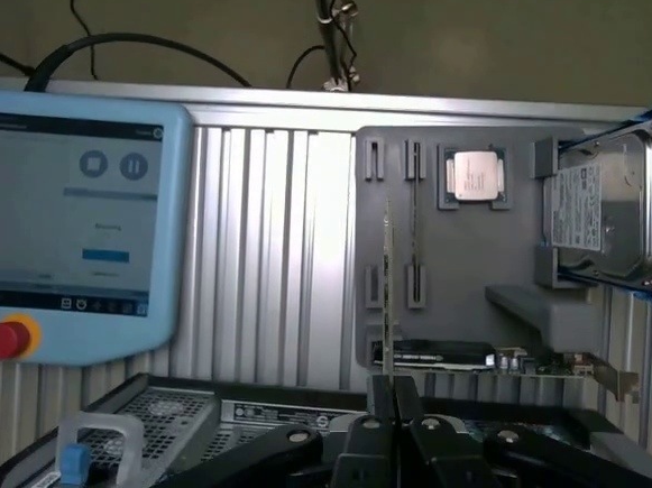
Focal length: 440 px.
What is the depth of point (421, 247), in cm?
39.9
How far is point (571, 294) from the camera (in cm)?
40.4
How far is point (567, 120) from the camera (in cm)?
40.8
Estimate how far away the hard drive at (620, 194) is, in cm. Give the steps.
Actual span: about 10.5 cm
Edge pixels: (615, 285), (624, 125)
Apparent span = sqrt((624 - 615)^2 + (285 - 125)^2) = 160 px
Depth = focal length * actual span / apparent span = 440 * 10.5 / 160 = 28.9 cm
